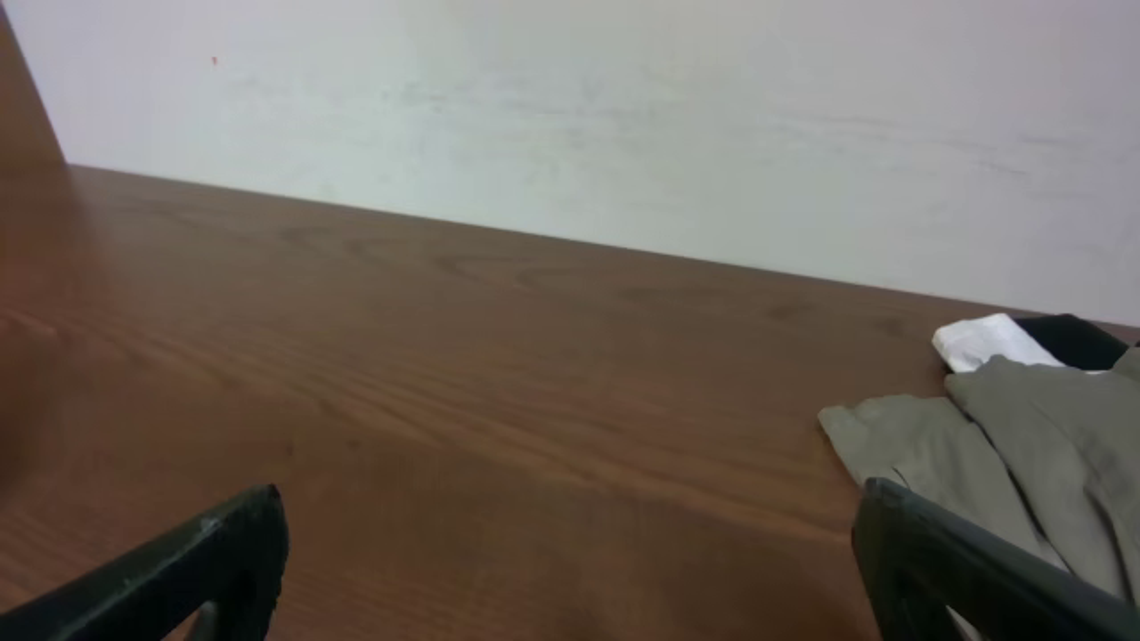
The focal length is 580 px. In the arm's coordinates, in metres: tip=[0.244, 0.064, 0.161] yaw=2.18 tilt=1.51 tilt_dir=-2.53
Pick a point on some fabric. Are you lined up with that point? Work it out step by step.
Fabric: pixel (1058, 415)
Spot straight below the gripper: below the image
Gap right in the image ~ 0.262 m
Gap up in the image ~ 0.180 m
Image right, in the arm's axes = (cos(yaw), sin(yaw)) = (cos(2.18), sin(2.18)) = (-0.572, 0.820)
Image up, in the arm's axes = (-sin(yaw), cos(yaw)) = (-0.820, -0.572)
Move = gap right * image right + gap up * image up = 0.262 * (-0.572, 0.820) + 0.180 * (-0.820, -0.572) = (-0.297, 0.112) m
Goal = tip + move = (0.244, 0.064) + (-0.297, 0.112) = (-0.053, 0.176) m
Distance to move = sqrt((-0.297)**2 + 0.112**2) = 0.317 m
Lined up (within 0.02 m)? 0.317 >= 0.02, so no
